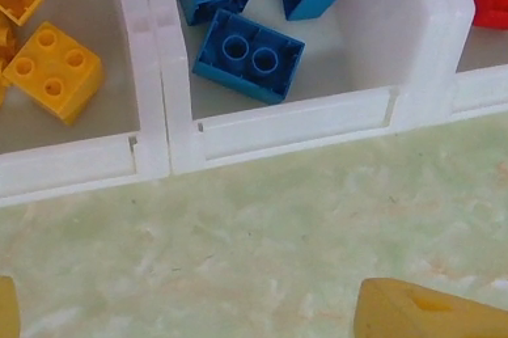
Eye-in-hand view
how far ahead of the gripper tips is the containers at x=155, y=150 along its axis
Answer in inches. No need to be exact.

The containers at x=155, y=150: 5 inches.

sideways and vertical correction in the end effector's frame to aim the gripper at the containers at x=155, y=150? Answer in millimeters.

Move the gripper 15 millimeters to the left and 52 millimeters down.

